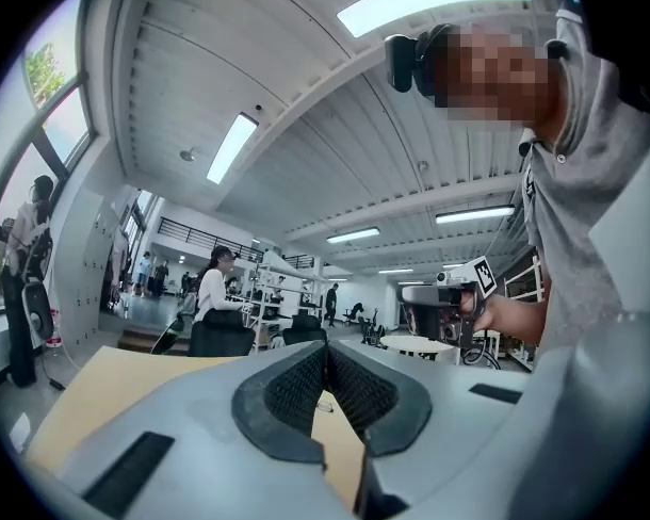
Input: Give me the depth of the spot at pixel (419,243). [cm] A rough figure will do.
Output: about 379 centimetres
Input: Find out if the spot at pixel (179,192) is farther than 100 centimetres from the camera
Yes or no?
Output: yes
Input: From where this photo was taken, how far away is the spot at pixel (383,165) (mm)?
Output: about 1840 millimetres
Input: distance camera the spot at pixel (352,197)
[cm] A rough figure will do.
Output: about 257 centimetres
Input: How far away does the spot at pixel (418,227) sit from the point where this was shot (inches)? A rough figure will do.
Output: about 125 inches
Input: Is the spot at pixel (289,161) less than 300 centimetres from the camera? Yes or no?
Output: yes
